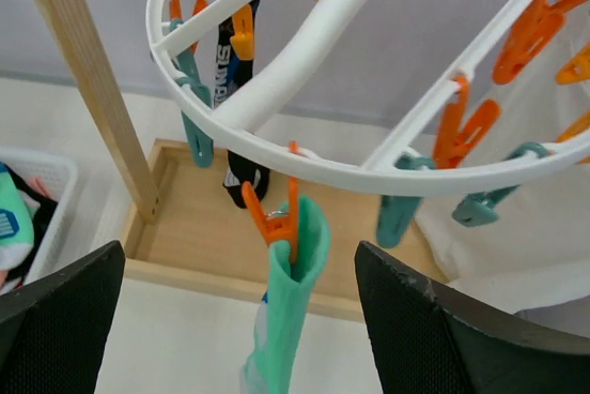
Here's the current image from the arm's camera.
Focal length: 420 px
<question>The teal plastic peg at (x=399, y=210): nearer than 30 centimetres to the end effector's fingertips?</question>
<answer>yes</answer>
